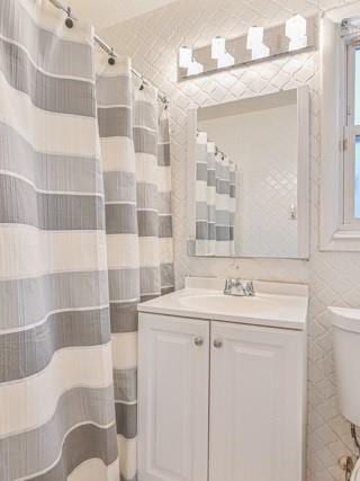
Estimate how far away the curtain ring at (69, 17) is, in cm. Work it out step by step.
Edges: (69, 6), (69, 28)
True span ≈ 7.7 cm
Apparent span = 28 - 6 = 22 px
Focal length ≈ 310 px
Distance from the camera = focal length × true span / apparent span = 310 × 7.7 / 22 = 108.5 cm
